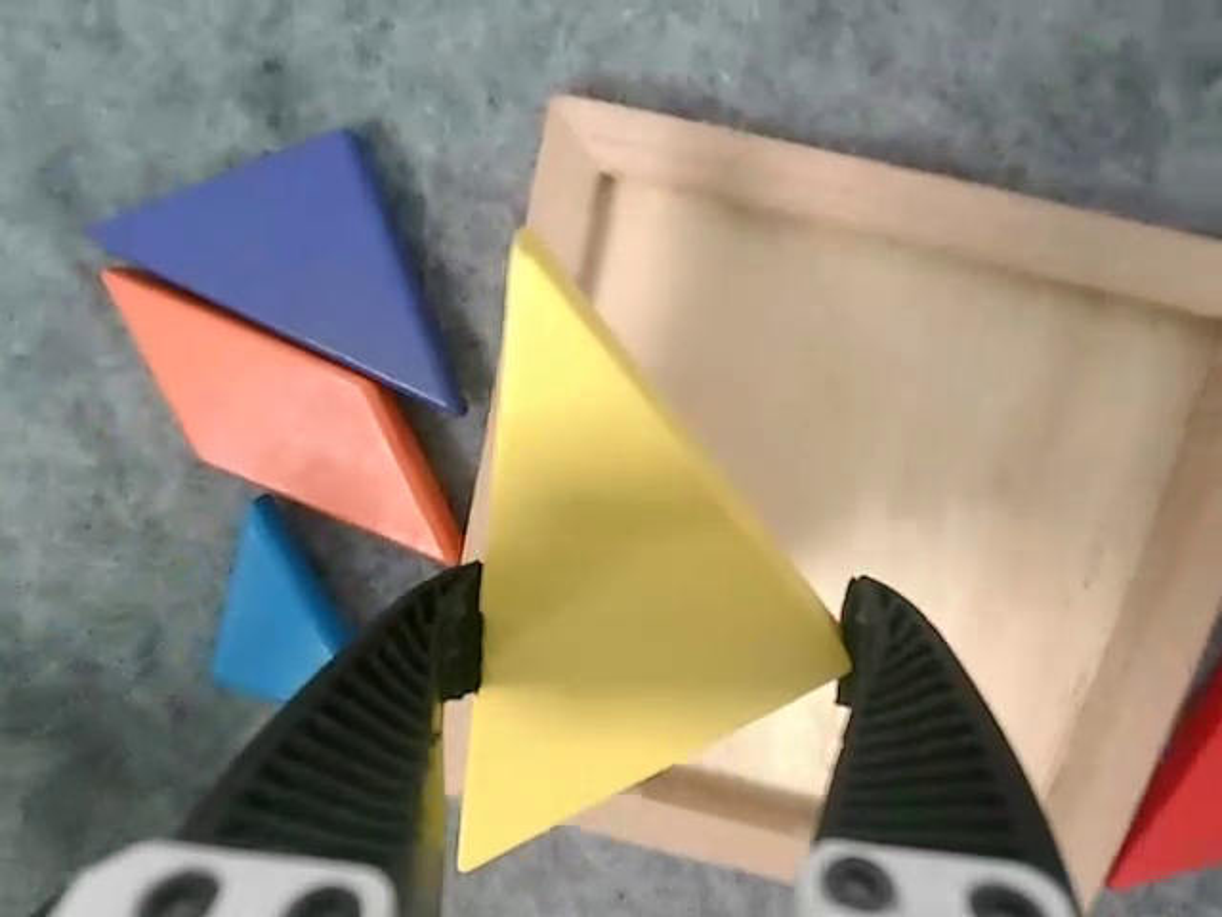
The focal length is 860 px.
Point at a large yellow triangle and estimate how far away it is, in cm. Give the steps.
Position in the image: (611, 575)
Endpoints: (484, 550), (800, 575)
Apparent span = √((800 - 484)² + (575 - 550)²) = 317 px
Actual span ≈ 4.1 cm
Distance = focal length · actual span / apparent span = 860 · 4.1 / 317 = 11.1 cm
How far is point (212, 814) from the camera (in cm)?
7.9
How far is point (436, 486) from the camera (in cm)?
15.1
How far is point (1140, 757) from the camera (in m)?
0.144
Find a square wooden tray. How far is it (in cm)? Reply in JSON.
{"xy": [917, 440], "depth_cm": 14.3}
